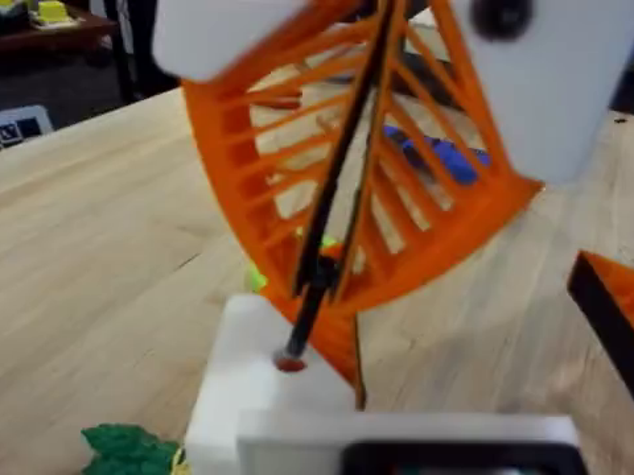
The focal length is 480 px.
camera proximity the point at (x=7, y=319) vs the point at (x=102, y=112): the point at (x=7, y=319)
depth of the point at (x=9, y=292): 40.2cm
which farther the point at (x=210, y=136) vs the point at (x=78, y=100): the point at (x=78, y=100)
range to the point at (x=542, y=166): 10.6cm
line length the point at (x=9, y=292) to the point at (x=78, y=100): 307.3cm
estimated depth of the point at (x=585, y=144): 10.3cm
